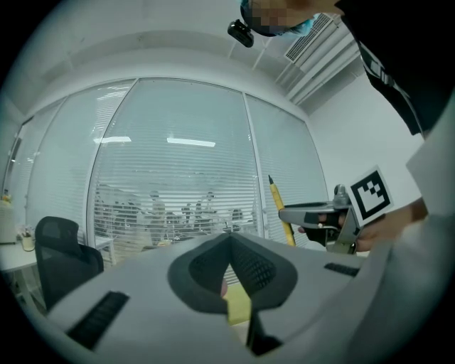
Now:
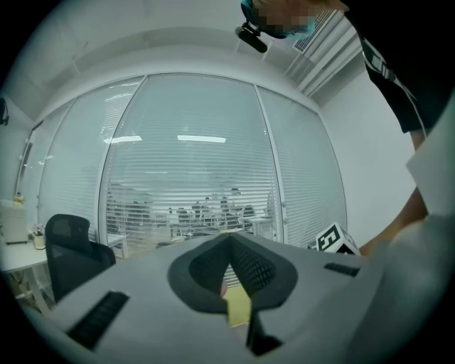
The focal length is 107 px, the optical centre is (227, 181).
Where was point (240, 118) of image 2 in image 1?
[229, 124]
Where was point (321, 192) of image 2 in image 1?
[306, 197]
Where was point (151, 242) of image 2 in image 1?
[138, 245]
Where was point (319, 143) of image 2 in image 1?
[305, 150]
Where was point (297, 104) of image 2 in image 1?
[286, 111]
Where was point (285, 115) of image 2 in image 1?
[273, 122]
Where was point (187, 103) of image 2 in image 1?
[178, 107]
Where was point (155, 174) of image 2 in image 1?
[143, 177]
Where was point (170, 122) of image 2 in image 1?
[160, 125]
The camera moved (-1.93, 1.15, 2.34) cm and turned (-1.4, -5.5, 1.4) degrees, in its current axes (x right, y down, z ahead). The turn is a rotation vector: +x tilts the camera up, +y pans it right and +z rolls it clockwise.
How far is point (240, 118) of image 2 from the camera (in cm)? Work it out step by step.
In image 1: (229, 124)
Lens distortion: too large to triangulate
Depth ≈ 69.4 cm
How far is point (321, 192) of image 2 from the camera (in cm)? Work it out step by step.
In image 1: (306, 197)
Lens distortion: too large to triangulate
Depth ≈ 76.3 cm
